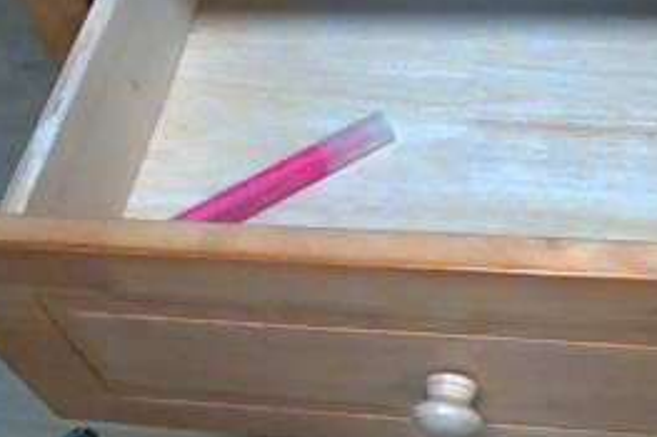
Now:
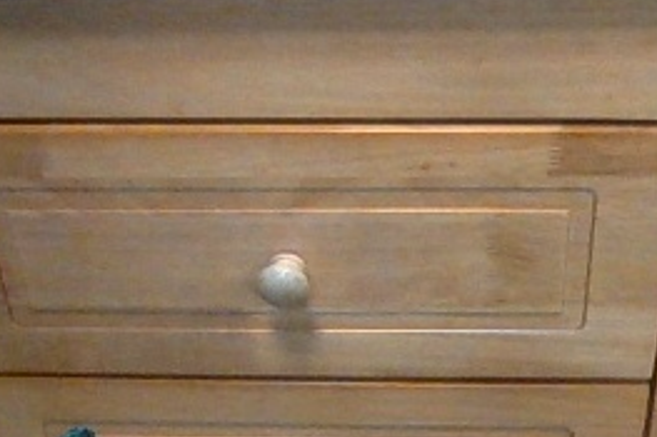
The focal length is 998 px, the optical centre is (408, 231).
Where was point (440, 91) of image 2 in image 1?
out of view
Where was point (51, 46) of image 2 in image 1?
out of view
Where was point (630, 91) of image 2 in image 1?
out of view
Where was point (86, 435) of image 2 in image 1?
on the gripper
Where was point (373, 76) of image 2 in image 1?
out of view
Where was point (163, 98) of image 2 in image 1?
out of view
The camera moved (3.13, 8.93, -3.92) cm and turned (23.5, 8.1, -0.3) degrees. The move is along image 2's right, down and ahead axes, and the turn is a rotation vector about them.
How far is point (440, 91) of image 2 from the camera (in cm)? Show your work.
Match in image 1: out of view, so can't triangulate
Estimated depth ~ 43.9 cm
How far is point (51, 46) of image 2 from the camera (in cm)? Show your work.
Match in image 1: out of view, so can't triangulate
Estimated depth ~ 43.3 cm
